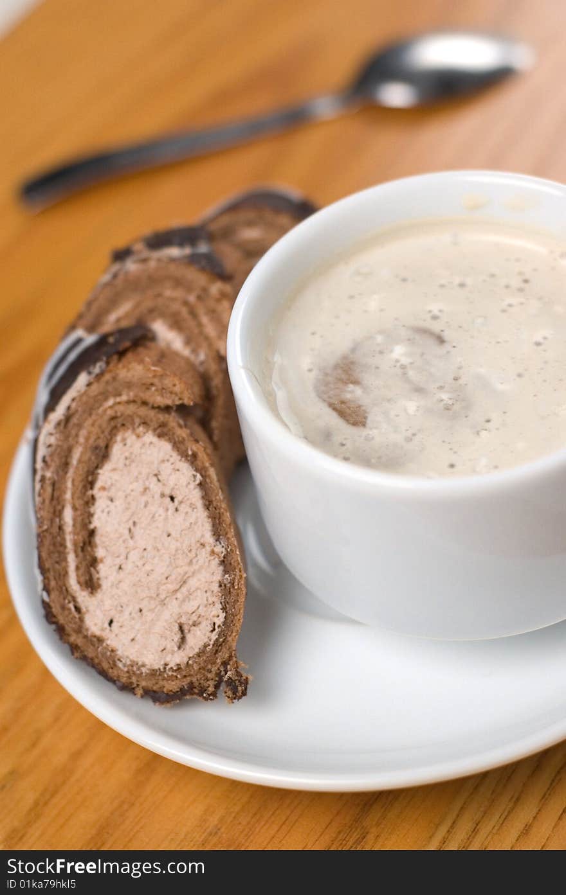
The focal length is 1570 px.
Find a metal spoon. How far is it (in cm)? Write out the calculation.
Pixel: (371, 85)
Edges: (20, 193), (525, 45)
Size in pixels = sqrt((525 - 20)^2 + (193 - 45)^2) = 526 px
Physical size ≈ 13.1 cm
Depth = focal length * physical size / size in pixels = 1570 * 13.1 / 526 = 39.1 cm
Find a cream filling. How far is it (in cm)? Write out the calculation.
Pixel: (150, 556)
Edges: (134, 432), (162, 667)
Size in pixels = sqrt((162 - 134)^2 + (667 - 432)^2) = 237 px
Physical size ≈ 4.1 cm
Depth = focal length * physical size / size in pixels = 1570 * 4.1 / 237 = 27.2 cm
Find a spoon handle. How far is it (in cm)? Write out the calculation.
Pixel: (170, 150)
Edges: (20, 193), (350, 101)
Size in pixels = sqrt((350 - 20)^2 + (193 - 101)^2) = 343 px
Physical size ≈ 8.5 cm
Depth = focal length * physical size / size in pixels = 1570 * 8.5 / 343 = 38.9 cm
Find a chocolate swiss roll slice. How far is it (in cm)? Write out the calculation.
Pixel: (137, 520)
Edges: (97, 335), (175, 700)
Size in pixels = sqrt((175 - 97)^2 + (700 - 335)^2) = 373 px
Physical size ≈ 6.5 cm
Depth = focal length * physical size / size in pixels = 1570 * 6.5 / 373 = 27.4 cm
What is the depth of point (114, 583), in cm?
27.1
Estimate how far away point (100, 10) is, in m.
0.441
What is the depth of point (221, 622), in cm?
26.3
